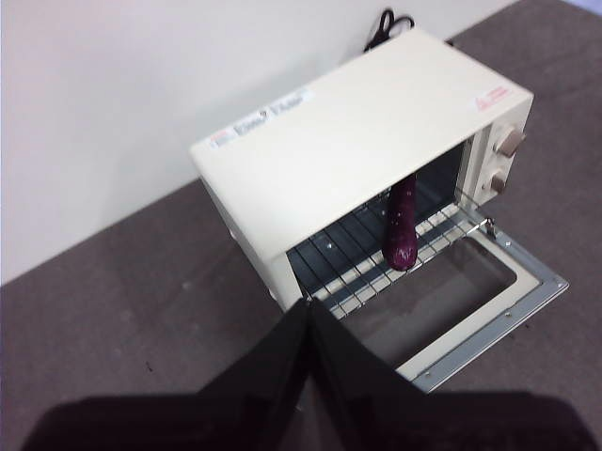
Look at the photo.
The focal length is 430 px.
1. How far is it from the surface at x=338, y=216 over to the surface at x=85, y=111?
16.4 in
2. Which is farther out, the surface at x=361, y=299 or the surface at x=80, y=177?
the surface at x=80, y=177
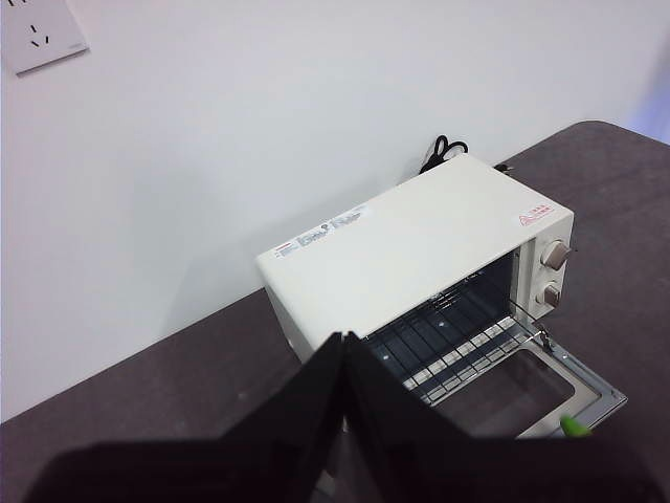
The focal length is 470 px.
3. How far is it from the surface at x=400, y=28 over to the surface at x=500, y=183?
12.3 in
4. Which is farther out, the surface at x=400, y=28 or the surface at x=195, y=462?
the surface at x=400, y=28
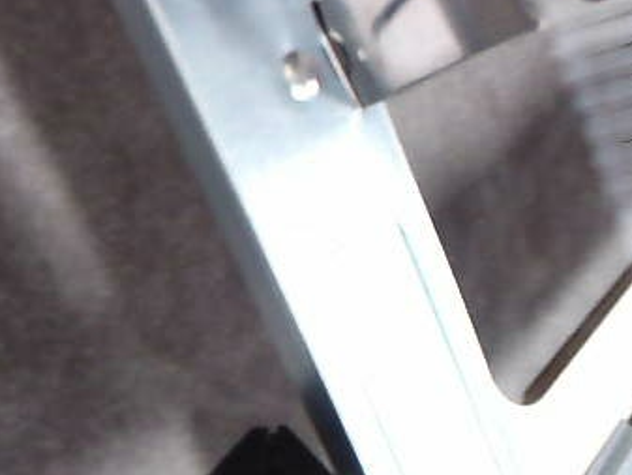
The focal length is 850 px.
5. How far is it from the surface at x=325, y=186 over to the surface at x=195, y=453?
2.6 in
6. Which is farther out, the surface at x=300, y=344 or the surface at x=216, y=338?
the surface at x=216, y=338
